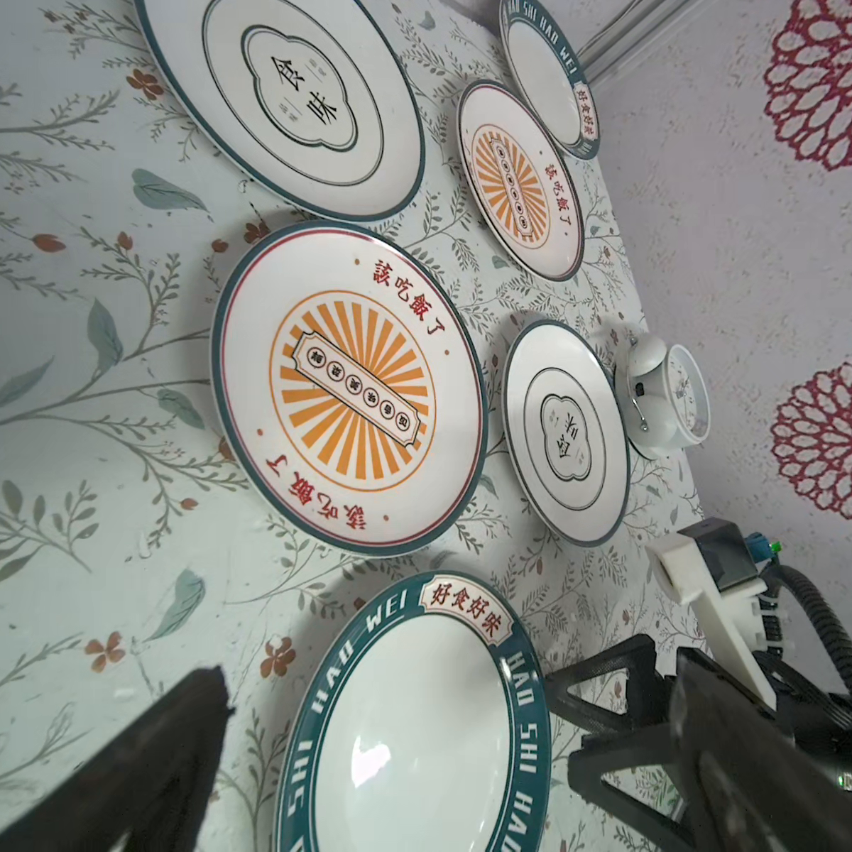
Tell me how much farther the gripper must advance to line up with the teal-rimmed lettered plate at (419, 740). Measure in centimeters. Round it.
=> 10
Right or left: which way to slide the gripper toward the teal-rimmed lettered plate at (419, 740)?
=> left
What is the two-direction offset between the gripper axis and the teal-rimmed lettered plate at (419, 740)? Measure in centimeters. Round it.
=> left 1, down 18
